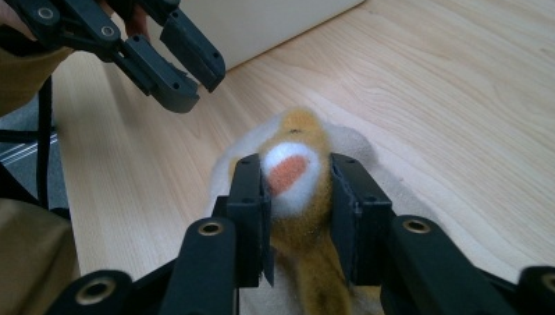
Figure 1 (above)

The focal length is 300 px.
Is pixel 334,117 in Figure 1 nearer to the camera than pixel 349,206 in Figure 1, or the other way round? pixel 349,206 in Figure 1
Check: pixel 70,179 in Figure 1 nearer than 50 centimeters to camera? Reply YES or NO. YES
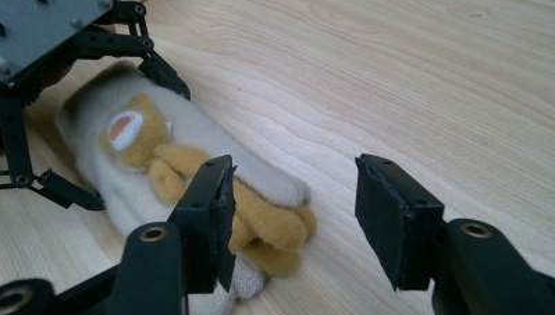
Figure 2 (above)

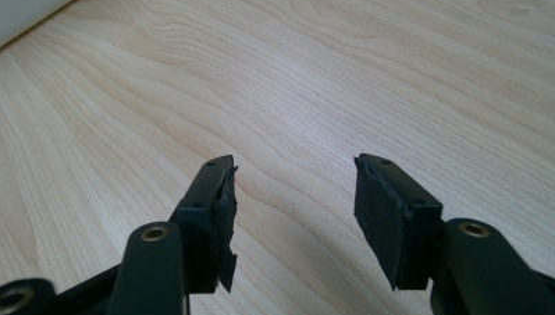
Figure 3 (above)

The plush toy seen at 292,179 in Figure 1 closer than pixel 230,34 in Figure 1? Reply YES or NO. YES
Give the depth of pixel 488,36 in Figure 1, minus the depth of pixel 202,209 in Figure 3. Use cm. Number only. 21.6
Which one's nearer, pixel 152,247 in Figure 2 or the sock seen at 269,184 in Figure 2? pixel 152,247 in Figure 2
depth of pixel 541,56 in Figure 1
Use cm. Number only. 26.3
